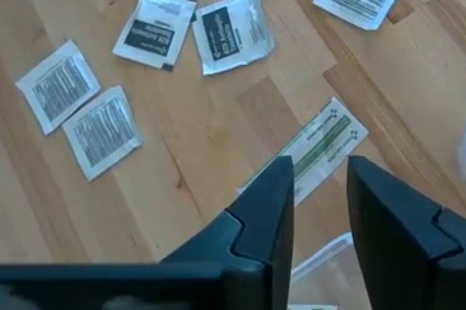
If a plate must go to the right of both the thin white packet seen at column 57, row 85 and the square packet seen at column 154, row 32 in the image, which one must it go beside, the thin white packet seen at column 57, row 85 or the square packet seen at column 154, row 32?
the square packet
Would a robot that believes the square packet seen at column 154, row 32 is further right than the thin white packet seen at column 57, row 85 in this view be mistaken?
no
